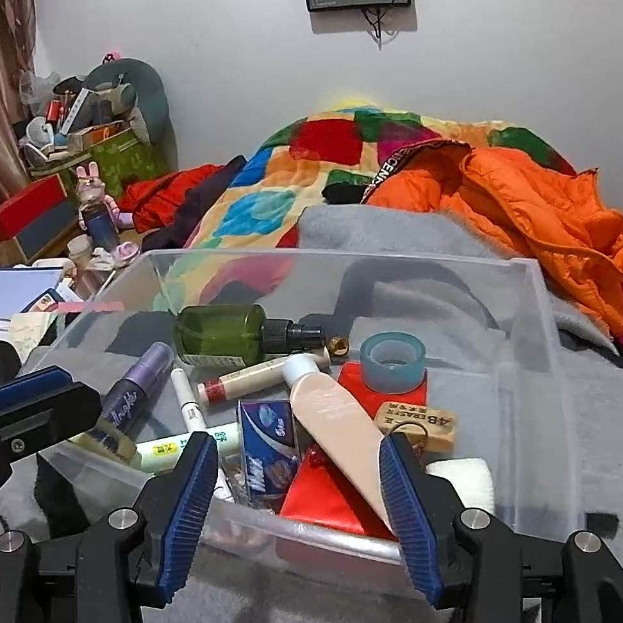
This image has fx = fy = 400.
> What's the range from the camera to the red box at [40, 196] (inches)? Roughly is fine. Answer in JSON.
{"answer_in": 39}
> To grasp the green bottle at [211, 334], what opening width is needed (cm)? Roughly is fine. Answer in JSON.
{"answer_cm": 4}
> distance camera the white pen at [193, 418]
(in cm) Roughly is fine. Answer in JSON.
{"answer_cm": 22}
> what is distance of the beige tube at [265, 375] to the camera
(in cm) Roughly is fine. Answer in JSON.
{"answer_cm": 24}
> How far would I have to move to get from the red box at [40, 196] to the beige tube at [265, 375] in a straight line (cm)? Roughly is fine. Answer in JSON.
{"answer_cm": 120}
